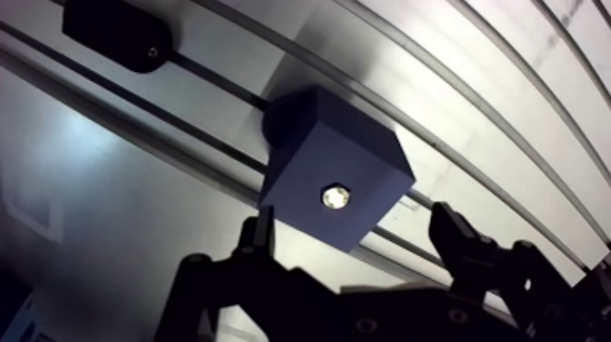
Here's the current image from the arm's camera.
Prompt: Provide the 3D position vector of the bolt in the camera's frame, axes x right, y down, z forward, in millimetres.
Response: [27, 13, 217]

